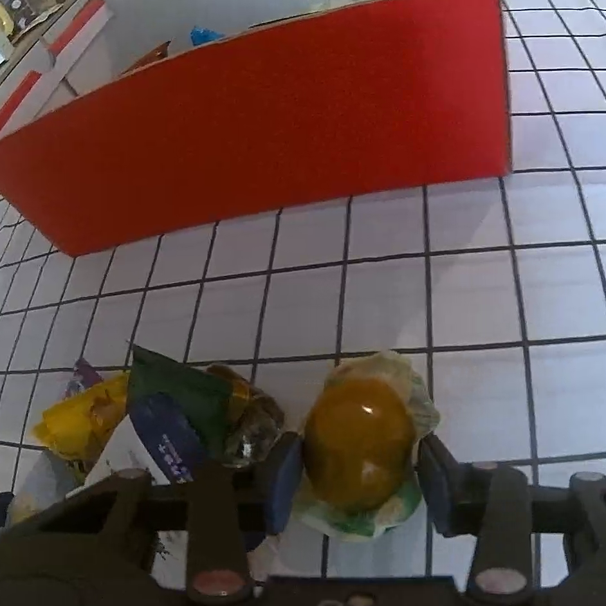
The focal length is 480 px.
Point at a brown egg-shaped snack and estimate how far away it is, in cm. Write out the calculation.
Location: (359, 430)
Opposite edges: (359, 378), (359, 511)
Apparent size = 511 − 378 = 133 px
Actual size ≈ 3.8 cm
Distance from the camera = focal length × actual size / apparent size = 480 × 3.8 / 133 = 13.7 cm
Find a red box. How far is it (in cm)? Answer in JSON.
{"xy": [388, 90], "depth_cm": 17.4}
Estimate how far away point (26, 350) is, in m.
0.253
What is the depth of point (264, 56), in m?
0.155
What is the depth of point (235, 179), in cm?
22.2
